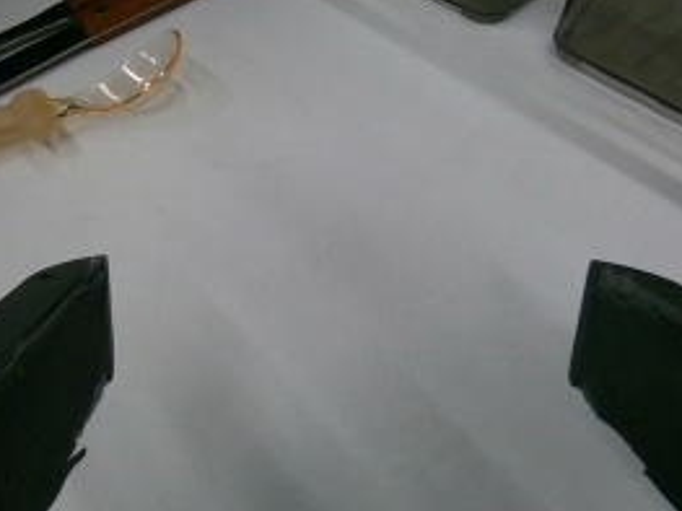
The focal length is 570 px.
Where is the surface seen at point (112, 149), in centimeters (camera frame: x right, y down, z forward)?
(-7.4, -3.5, 17.6)

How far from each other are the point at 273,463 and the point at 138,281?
6.1cm

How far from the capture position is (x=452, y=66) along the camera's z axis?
0.198 metres

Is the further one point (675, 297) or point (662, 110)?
point (662, 110)

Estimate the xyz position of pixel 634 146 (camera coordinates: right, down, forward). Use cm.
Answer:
(8.7, -3.3, 17.6)

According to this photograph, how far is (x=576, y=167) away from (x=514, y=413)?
3.13 inches

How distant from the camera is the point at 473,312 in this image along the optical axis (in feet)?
0.469

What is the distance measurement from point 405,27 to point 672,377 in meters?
0.169

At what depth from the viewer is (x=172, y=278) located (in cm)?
14.8

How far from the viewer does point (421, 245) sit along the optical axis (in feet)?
0.508

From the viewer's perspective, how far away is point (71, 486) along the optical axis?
117 mm

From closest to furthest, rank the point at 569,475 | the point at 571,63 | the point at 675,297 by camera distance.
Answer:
the point at 675,297 < the point at 569,475 < the point at 571,63

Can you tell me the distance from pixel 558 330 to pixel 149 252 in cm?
10.7

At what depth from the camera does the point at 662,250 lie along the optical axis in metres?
0.154

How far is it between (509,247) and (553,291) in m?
0.016

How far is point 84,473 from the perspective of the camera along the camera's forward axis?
0.119m

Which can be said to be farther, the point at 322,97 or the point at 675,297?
the point at 322,97

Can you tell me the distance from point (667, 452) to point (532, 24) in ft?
0.574

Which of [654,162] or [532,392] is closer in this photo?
[532,392]

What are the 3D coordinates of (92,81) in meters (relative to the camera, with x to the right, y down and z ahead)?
(-0.091, -0.063, 0.196)

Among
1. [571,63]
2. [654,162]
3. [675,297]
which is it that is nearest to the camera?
[675,297]

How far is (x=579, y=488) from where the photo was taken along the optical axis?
120 millimetres

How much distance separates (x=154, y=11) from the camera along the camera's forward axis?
214 millimetres
